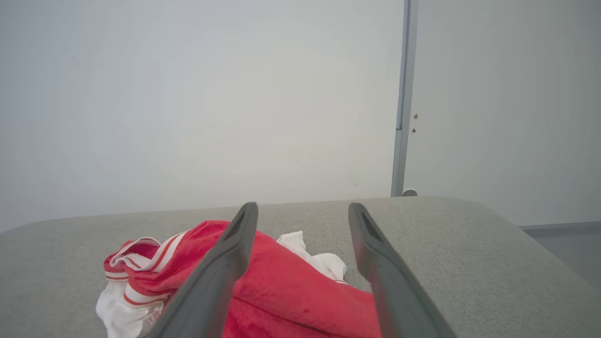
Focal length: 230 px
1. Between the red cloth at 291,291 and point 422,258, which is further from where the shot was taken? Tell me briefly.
The more distant is point 422,258.
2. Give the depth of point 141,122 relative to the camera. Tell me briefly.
It's roughly 22.0 inches from the lens.
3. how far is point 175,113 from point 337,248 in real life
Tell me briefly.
Somewhere around 19.1 inches.
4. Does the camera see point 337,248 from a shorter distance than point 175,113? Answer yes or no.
Yes.
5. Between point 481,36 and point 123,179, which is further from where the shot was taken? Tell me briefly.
Point 123,179 is the more distant one.
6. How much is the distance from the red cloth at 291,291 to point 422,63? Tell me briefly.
It's about 21.7 inches.
